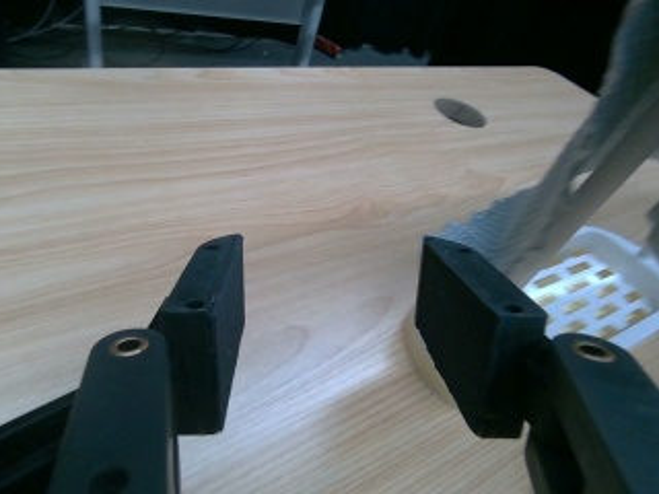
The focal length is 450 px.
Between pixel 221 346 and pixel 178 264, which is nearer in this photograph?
pixel 221 346

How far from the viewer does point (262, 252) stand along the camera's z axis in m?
0.221

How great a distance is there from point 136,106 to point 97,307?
158 mm

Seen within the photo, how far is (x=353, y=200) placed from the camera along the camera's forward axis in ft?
0.894

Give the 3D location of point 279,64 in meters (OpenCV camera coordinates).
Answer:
(-0.219, -0.780, 1.898)

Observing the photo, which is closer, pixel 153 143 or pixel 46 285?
pixel 46 285

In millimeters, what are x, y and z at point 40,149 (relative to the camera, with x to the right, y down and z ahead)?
(-154, -52, 224)

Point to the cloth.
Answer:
[608,128]

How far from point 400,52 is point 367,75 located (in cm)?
222.2

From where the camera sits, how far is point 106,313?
0.172 metres

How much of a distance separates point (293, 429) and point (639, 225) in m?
0.323

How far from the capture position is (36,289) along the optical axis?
0.169 m

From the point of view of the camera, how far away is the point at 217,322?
0.077m

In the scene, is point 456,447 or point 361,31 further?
point 361,31

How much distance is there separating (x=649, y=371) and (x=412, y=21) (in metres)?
2.425

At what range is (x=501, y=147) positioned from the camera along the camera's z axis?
0.387 meters

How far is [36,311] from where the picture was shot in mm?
163

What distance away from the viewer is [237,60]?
5.931 feet
